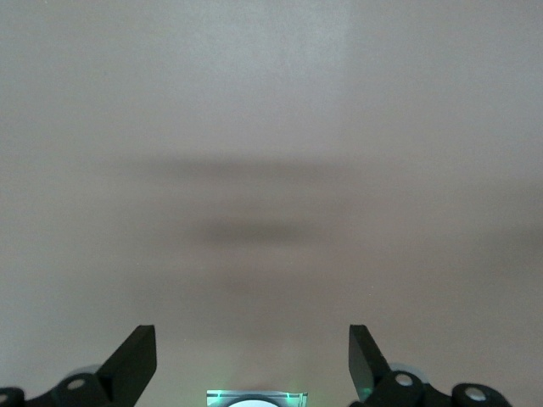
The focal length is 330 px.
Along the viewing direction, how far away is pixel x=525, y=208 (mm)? about 529 mm
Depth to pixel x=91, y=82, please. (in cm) about 44 cm
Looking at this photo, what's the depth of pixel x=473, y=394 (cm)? about 9 cm
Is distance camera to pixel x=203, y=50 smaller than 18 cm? no
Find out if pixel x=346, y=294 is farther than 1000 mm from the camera no
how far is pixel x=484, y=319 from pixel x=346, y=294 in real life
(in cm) about 27 cm
